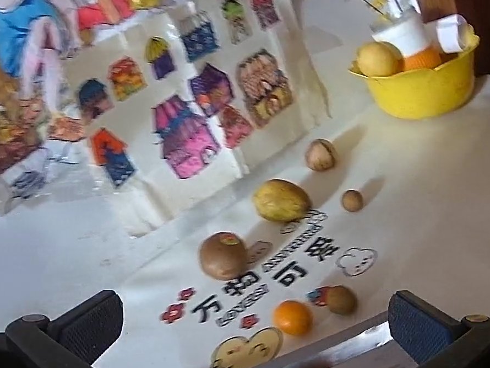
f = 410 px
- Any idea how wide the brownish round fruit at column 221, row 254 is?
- 5.6 centimeters
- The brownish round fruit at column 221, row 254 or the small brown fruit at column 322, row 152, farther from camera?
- The small brown fruit
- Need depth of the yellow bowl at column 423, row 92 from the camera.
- 53.8 centimeters
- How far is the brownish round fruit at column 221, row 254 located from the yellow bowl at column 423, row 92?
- 35.6 centimeters
